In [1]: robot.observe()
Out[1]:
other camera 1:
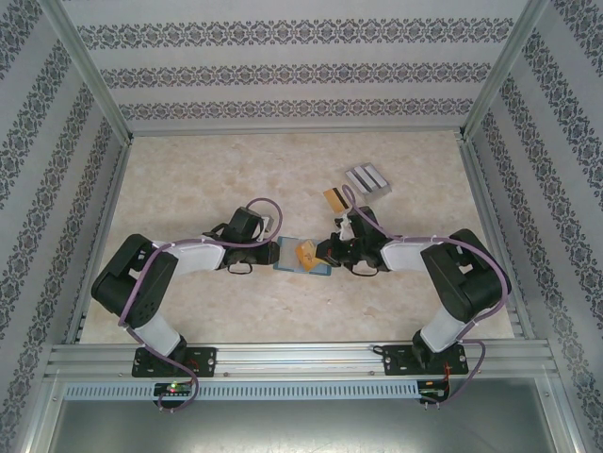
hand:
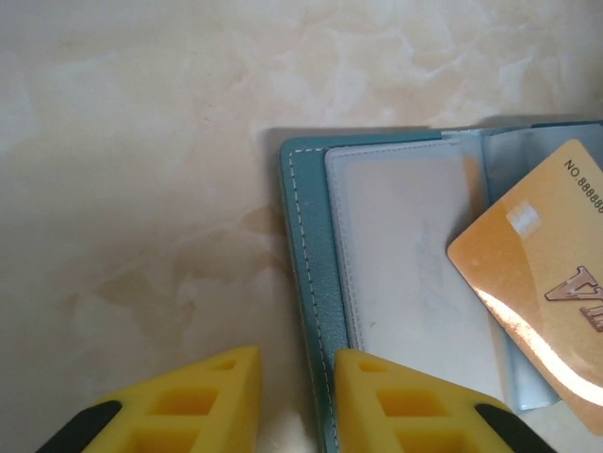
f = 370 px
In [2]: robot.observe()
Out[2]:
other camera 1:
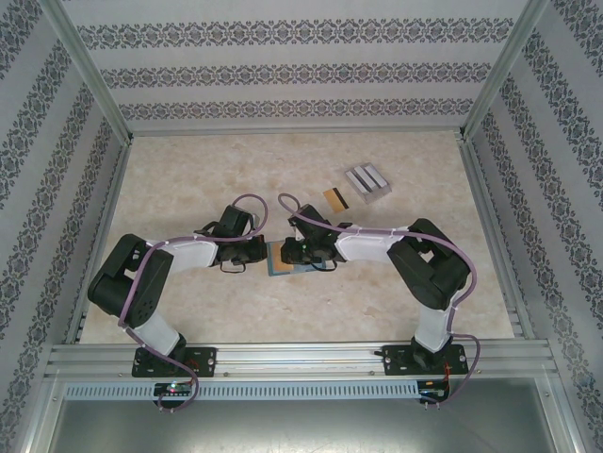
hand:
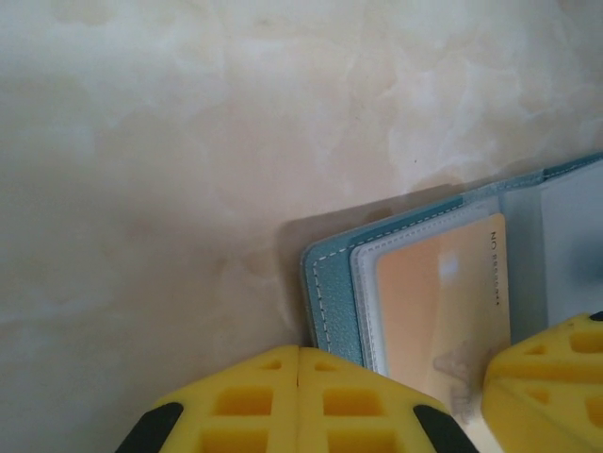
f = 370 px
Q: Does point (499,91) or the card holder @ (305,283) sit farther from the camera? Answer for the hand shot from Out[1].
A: Point (499,91).
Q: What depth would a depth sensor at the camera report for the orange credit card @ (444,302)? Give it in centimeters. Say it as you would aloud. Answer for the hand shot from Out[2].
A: Ten centimetres.
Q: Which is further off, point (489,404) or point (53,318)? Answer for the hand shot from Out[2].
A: Point (489,404).
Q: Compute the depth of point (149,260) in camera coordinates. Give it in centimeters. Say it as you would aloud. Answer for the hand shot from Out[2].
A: Eight centimetres.
